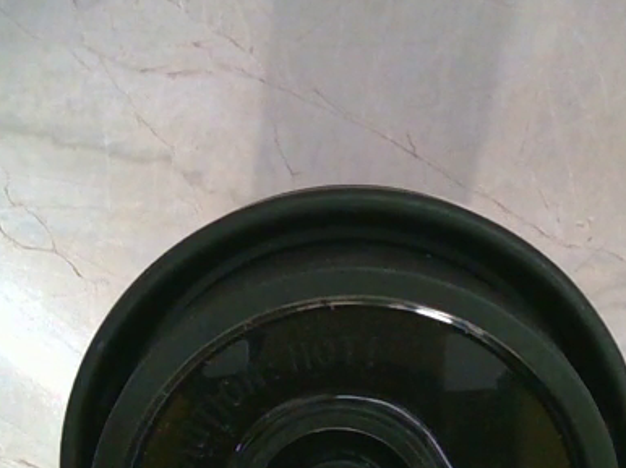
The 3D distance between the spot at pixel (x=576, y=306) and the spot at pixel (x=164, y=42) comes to 15.9 cm.
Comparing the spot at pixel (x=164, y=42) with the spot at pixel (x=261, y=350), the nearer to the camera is the spot at pixel (x=261, y=350).
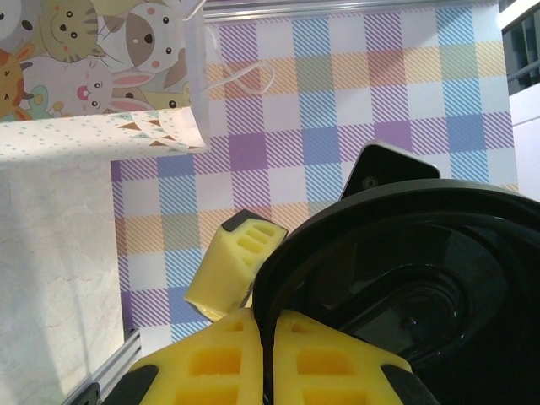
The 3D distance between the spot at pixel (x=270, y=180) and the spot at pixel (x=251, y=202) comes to 6.9 cm.
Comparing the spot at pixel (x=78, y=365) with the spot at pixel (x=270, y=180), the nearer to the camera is the spot at pixel (x=78, y=365).
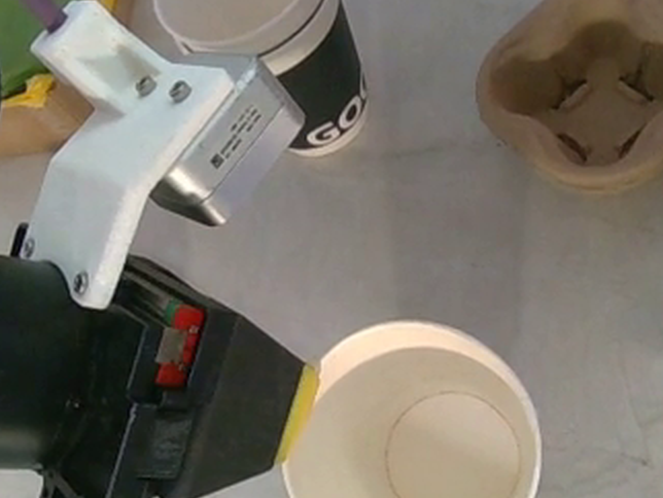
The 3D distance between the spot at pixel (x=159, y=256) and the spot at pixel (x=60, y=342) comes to 30.0 cm.
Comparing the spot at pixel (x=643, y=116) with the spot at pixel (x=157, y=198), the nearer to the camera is the spot at pixel (x=157, y=198).
